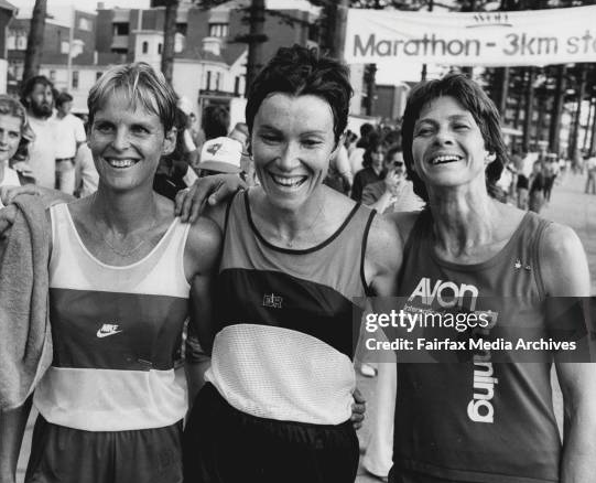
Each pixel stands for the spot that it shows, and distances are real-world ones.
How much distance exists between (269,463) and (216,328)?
44 cm

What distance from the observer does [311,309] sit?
2.01 metres

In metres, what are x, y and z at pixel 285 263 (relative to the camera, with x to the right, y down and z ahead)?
(-0.04, 0.06, 2.05)

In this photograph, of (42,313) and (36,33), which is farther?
(36,33)

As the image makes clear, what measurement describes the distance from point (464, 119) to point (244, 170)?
148 inches

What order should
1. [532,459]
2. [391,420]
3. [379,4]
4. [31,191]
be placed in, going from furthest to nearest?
[379,4] > [391,420] > [31,191] > [532,459]

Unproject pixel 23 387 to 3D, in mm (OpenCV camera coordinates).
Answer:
(-816, 434, 2079)

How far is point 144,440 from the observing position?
2.10 metres

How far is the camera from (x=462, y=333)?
195 cm

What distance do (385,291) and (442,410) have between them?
38 cm

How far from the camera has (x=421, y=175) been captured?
6.81 feet

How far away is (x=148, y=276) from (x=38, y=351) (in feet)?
1.26

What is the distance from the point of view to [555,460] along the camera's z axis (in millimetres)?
1887

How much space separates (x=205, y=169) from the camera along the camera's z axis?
5.20m

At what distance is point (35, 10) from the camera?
52.4 feet

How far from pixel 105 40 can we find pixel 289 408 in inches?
3030

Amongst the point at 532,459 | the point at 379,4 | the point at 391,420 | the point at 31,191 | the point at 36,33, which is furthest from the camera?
the point at 379,4

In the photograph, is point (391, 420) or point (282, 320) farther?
point (391, 420)

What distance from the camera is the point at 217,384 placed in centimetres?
212

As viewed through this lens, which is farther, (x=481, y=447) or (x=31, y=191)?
(x=31, y=191)

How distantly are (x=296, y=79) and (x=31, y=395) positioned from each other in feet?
4.37

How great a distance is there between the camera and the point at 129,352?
6.90 ft

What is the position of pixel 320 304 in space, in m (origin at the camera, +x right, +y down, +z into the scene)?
(0.06, 0.18, 2.02)
